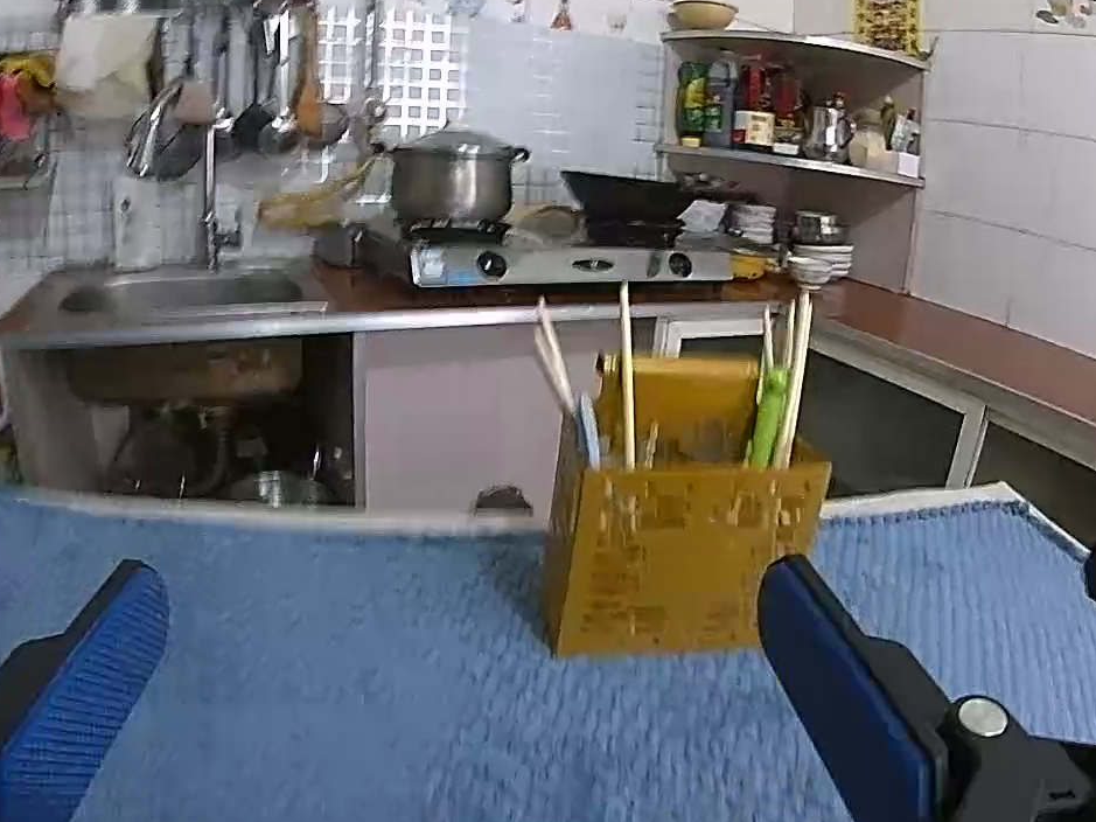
Relative to the yellow utensil holder seen at x=679, y=555, the blue towel seen at x=402, y=788 is on the left in the image.
For the blue towel seen at x=402, y=788 to get to the green utensil seen at x=768, y=416, it must be dragged across the image to the right.
Carrying the yellow utensil holder seen at x=679, y=555 to the pot seen at x=459, y=181 means a horizontal move to the left in the frame.
Camera depth of the yellow utensil holder seen at x=679, y=555 relative to the pot seen at x=459, y=181: closer.
Sliding the blue towel seen at x=402, y=788 over to the green utensil seen at x=768, y=416 would move it in the image in this vertical direction: up.
In this shot, the vertical image direction of the yellow utensil holder seen at x=679, y=555 with respect to the pot seen at x=459, y=181 is down.
Relative to the pot seen at x=459, y=181, the green utensil seen at x=768, y=416 in camera depth is closer.
